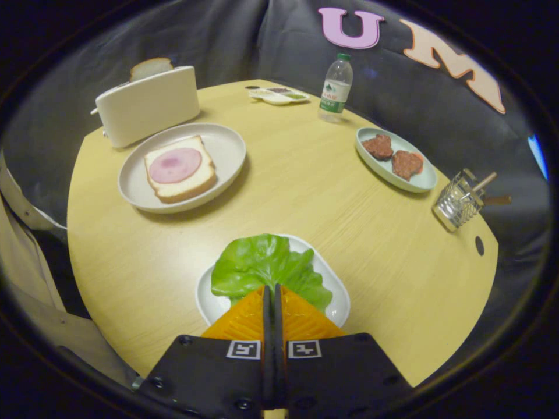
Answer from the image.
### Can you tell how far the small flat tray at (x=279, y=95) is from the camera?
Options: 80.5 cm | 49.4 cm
49.4 cm

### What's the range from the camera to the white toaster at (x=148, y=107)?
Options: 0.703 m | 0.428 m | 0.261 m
0.261 m

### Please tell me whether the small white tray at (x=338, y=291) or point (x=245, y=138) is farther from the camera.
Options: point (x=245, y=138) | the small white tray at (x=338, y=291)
point (x=245, y=138)

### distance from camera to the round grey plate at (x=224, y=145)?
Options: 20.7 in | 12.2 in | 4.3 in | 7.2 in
12.2 in

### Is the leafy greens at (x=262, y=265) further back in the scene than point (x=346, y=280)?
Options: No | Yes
No

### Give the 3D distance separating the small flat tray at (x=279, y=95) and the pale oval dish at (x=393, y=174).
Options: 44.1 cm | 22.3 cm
44.1 cm

